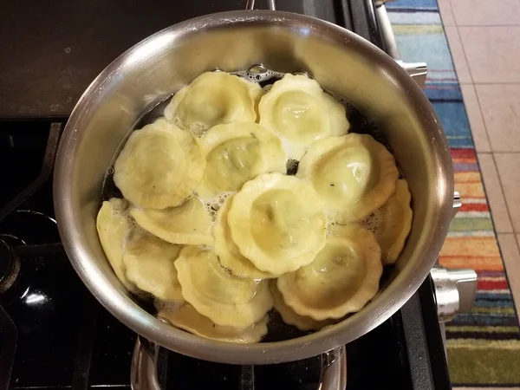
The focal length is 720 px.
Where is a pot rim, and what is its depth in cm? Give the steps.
Location: (213, 346)
Endpoints: (57, 155), (418, 287)
Apparent span = sqrt((418 - 57)^2 + (287 - 155)^2) = 384 px
Actual span: about 22.8 cm
Depth = focal length * actual span / apparent span = 720 * 22.8 / 384 = 42.8 cm
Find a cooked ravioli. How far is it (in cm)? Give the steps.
Location: (211, 328)
Endpoints: (157, 314), (263, 336)
Apparent span = sqrt((263 - 157)^2 + (336 - 314)^2) = 108 px
Actual span: about 7.1 cm
Depth = focal length * actual span / apparent span = 720 * 7.1 / 108 = 47.3 cm
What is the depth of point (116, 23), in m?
0.611
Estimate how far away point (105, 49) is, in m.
0.600
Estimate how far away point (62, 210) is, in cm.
44.8
